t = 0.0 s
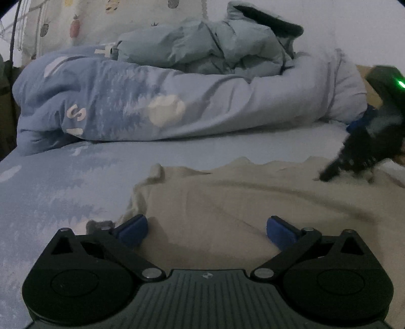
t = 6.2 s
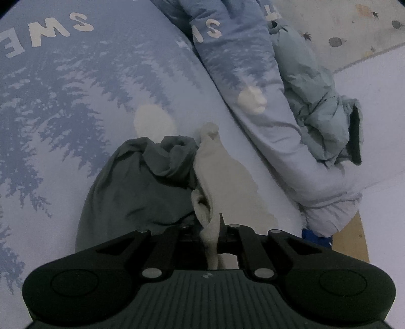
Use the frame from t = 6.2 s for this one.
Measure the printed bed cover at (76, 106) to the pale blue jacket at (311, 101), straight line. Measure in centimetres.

I get 65.8 centimetres.

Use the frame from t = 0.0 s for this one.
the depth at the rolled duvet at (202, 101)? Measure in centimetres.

41.7 centimetres or so.

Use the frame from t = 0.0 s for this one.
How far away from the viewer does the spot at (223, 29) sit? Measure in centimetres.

Roughly 45.6 centimetres.

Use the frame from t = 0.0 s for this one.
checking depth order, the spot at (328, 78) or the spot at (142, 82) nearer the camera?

The spot at (142, 82) is nearer.

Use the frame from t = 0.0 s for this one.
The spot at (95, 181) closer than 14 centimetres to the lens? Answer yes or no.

no

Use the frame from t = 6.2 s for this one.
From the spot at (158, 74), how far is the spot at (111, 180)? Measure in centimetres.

I'd say 23.1 centimetres.

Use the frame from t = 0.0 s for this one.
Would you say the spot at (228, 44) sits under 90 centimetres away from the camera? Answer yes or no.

yes

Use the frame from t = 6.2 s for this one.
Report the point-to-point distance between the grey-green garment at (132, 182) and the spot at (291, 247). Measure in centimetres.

15.3 centimetres

